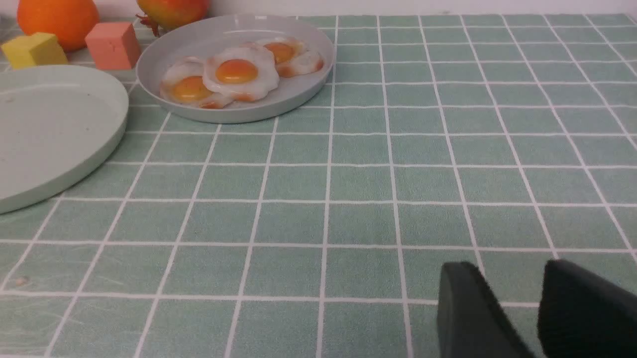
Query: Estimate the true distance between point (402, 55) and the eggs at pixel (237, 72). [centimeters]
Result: 17.4
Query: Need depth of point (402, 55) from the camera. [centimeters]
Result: 47.4
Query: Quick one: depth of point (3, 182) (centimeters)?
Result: 33.4
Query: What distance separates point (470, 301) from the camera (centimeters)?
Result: 9.3
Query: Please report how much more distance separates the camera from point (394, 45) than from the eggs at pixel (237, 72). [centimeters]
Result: 7.2
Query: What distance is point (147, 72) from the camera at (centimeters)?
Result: 43.4
